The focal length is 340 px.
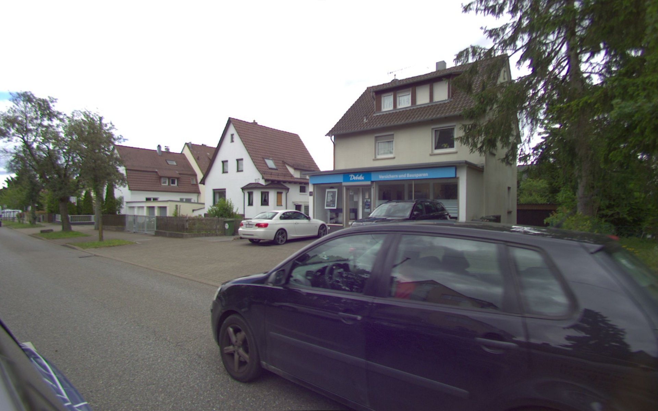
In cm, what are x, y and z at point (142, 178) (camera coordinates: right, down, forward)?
(-2406, -335, 4543)

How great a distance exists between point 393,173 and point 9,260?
47.8 ft

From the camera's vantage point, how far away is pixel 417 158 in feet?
57.0

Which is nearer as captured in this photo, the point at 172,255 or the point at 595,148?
the point at 595,148

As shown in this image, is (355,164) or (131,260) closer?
(131,260)

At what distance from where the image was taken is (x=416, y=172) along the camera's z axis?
1463cm

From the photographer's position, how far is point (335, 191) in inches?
696

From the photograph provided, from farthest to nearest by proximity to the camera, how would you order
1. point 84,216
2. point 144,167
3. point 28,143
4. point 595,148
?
point 144,167
point 84,216
point 28,143
point 595,148

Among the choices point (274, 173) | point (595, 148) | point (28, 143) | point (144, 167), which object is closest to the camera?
point (595, 148)

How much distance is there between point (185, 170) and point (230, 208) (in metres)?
35.0

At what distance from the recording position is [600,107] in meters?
7.25

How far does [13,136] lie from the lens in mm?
22891

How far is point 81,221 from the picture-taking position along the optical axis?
39.0 meters

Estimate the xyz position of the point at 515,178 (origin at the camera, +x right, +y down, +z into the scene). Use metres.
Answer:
(11.98, -1.58, 21.41)

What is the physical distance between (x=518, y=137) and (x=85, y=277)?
1319cm

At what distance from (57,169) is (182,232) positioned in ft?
37.1

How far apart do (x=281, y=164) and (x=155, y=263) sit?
22555 mm

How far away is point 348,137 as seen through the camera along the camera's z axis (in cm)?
1999

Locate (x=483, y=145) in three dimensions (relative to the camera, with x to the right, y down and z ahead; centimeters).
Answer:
(619, -223, 1325)

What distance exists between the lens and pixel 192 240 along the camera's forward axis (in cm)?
1679

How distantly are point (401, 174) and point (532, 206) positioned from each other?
16976 millimetres

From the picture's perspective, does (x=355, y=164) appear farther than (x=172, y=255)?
Yes

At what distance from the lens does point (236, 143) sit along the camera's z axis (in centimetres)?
3089
